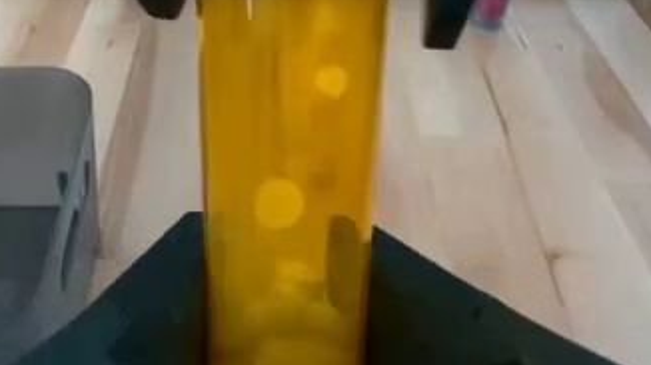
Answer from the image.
Pixel (330, 170) or pixel (148, 110): which one is farther away from the camera? Pixel (148, 110).
Find the depth of the amber bottle near (292, 166). 0.078 metres.
From the camera's point of view, how much farther is pixel (542, 198) than pixel (356, 108)? 0.274 metres.
How far back from the lens is pixel (358, 268)? 0.087 metres.
